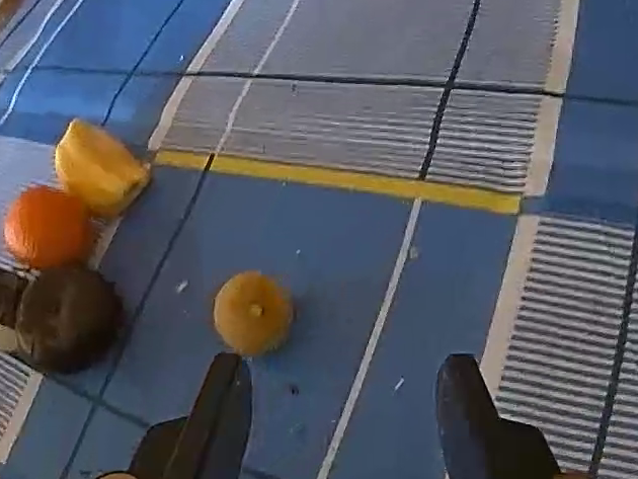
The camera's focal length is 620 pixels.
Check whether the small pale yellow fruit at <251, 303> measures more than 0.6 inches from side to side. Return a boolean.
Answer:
True
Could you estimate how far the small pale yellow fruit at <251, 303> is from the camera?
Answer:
7.6 inches.
